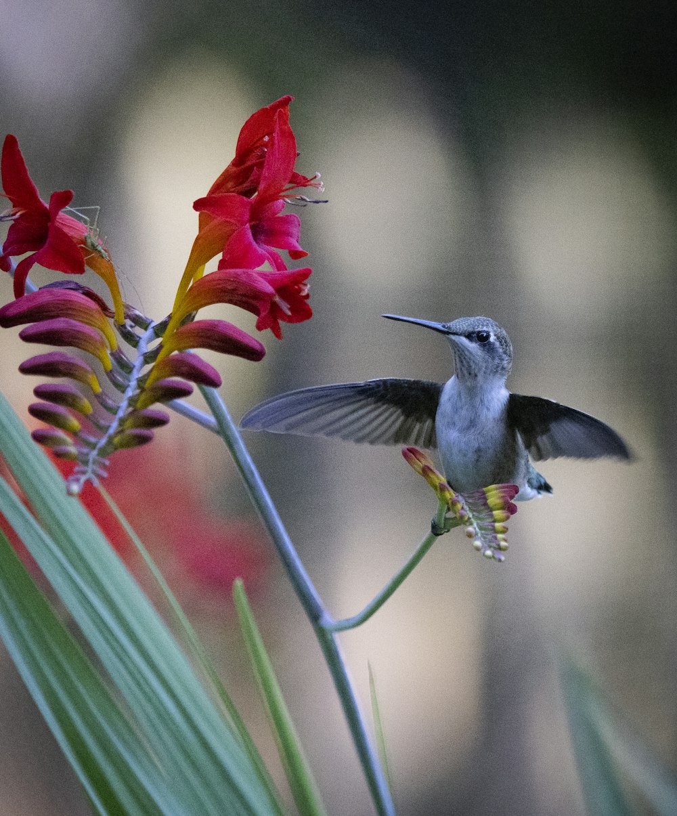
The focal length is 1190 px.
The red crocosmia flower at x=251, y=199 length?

about 2.1 inches

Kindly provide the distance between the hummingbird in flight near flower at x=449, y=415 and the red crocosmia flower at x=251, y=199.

about 3.7 inches

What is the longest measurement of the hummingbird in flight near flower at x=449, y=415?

about 4.1 inches

